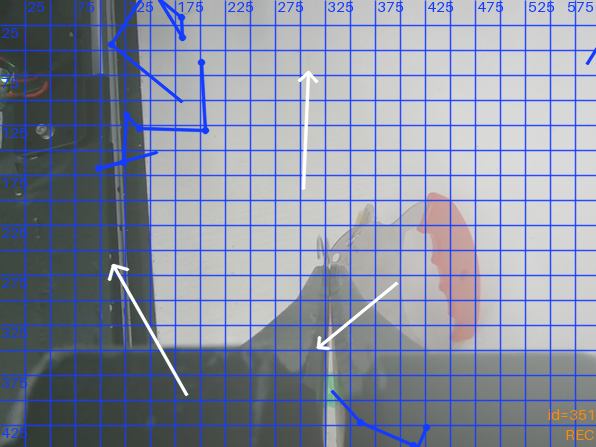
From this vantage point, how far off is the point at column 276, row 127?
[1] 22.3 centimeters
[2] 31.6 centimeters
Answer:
[2] 31.6 centimeters
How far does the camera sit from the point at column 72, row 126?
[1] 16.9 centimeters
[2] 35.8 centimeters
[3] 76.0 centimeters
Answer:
[2] 35.8 centimeters
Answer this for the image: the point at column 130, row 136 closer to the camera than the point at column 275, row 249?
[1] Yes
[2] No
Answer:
[2] No
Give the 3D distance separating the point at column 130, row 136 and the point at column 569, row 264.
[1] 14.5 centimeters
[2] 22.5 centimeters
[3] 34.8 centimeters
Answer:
[3] 34.8 centimeters
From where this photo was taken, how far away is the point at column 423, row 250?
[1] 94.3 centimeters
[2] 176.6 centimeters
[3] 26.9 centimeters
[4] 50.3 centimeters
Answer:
[3] 26.9 centimeters
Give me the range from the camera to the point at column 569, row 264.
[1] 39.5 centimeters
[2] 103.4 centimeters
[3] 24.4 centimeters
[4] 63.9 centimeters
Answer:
[3] 24.4 centimeters
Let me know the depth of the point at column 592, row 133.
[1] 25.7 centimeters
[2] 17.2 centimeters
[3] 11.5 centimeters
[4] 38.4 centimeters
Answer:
[1] 25.7 centimeters
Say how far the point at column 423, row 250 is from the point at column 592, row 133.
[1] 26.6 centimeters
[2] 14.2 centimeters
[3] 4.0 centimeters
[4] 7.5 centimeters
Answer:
[2] 14.2 centimeters
